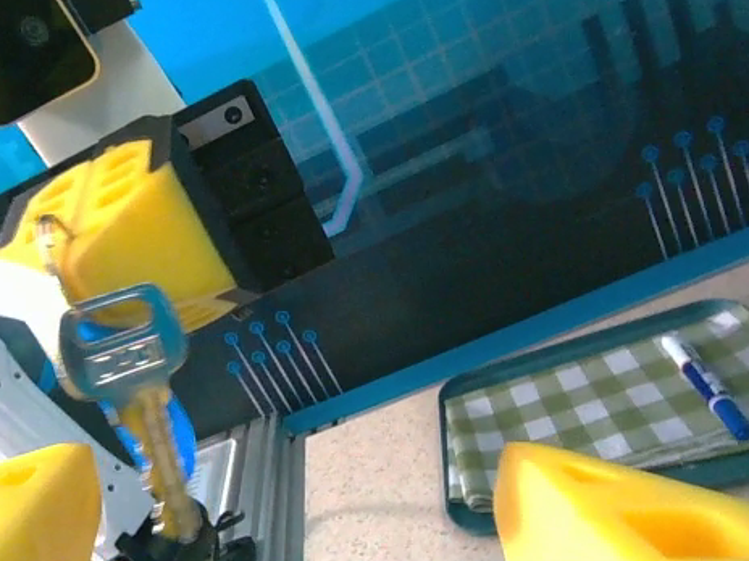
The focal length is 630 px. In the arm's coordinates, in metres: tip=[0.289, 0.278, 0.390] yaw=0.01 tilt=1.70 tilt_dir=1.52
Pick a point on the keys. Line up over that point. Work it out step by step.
Keys: at (128, 350)
Where the gripper would land: below the image
Offset right in the image ≈ -0.030 m
Offset up in the image ≈ 0.036 m
Image right, in the arm's axes = (cos(yaw), sin(yaw)) = (cos(0.01), sin(0.01)) = (1.000, 0.010)
Image up, in the arm's axes = (-sin(yaw), cos(yaw)) = (-0.010, 1.000)
Move = offset right · image right + offset up · image up = -0.030 · (1.000, 0.010) + 0.036 · (-0.010, 1.000) = (-0.030, 0.036) m
New position = tip + move = (0.289, 0.278) + (-0.030, 0.036) = (0.259, 0.314) m
Distance to move = √((-0.030)² + 0.036²) = 0.047 m
Lined up to begin with (within 0.02 m)? 0.047 ≥ 0.02, so no
